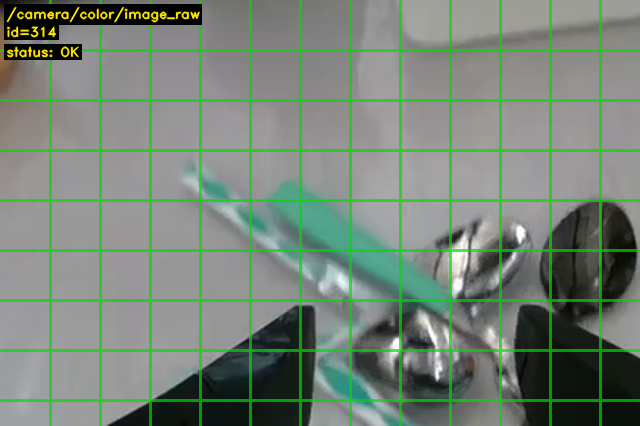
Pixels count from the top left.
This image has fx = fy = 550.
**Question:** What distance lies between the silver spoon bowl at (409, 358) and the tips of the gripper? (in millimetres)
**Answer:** 111 mm.

